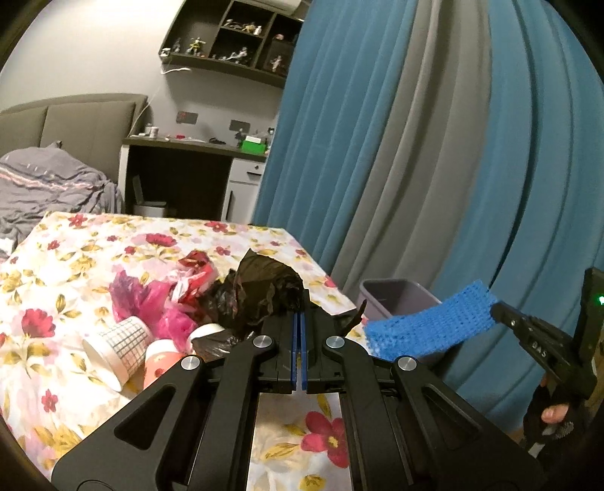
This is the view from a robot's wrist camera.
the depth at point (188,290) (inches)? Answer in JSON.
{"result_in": 9.4}
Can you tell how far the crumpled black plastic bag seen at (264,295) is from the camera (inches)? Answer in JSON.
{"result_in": 4.1}
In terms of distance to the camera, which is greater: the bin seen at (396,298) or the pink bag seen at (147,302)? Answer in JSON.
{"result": "bin"}
